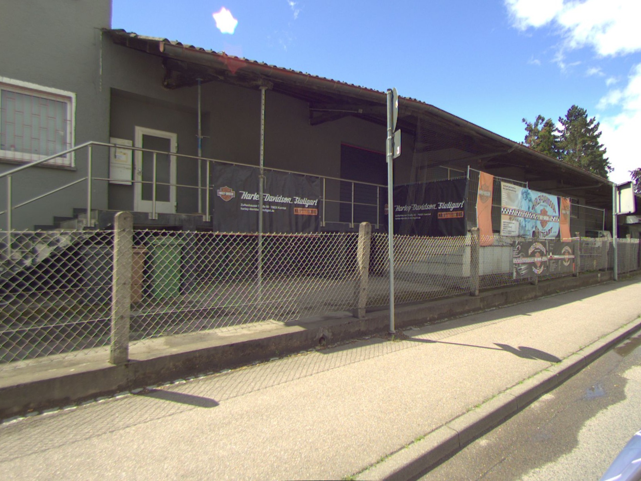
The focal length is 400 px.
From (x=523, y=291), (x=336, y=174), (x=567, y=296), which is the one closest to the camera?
(x=523, y=291)

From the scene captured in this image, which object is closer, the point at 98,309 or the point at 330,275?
the point at 98,309

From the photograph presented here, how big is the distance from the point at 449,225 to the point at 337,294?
355 centimetres

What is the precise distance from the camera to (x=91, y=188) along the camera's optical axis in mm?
6422

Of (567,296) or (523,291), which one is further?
(567,296)

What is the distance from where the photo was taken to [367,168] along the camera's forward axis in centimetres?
1351

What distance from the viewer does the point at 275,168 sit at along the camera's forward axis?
35.3 ft

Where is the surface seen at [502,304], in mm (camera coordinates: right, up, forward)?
(3675, -1236, 7970)

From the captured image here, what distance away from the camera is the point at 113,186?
8.66 meters

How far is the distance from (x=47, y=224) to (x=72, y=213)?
0.45m

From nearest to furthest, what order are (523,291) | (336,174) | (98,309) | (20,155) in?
(98,309), (20,155), (523,291), (336,174)

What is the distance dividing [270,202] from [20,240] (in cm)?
456

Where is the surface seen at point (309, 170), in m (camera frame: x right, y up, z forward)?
(-0.31, 1.95, 11.52)

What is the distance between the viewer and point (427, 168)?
50.0 feet

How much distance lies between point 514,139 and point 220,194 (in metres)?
8.91

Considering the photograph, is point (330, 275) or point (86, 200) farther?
point (330, 275)

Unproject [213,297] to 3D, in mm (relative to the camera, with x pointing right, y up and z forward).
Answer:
(-1927, -982, 7245)

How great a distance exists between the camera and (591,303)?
27.8 ft

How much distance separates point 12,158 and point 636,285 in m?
16.0

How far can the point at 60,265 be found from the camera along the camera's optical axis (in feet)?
10.4

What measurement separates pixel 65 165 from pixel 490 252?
31.9ft

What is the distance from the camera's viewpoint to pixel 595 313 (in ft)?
24.2

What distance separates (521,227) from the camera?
11.2 meters
